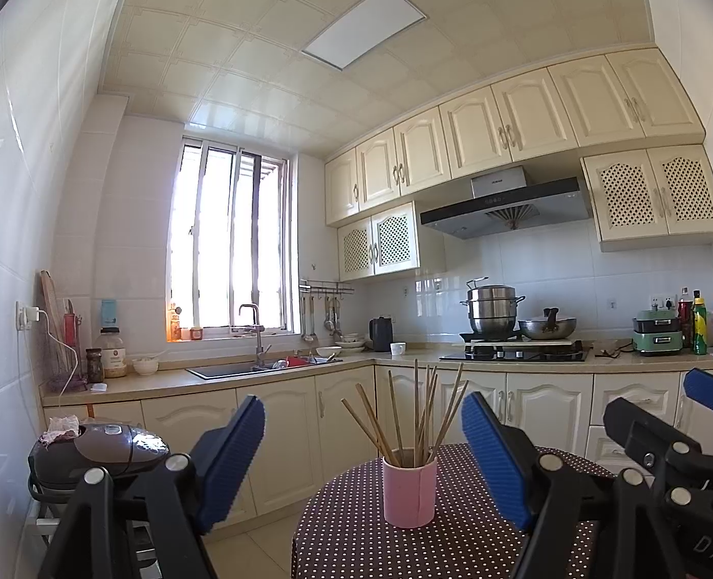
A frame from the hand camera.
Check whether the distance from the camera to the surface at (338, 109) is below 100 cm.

Nope.

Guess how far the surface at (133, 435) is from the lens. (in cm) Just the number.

51.0

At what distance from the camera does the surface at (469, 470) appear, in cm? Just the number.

48.7

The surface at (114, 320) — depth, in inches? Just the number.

47.6

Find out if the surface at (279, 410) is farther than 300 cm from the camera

Nope.

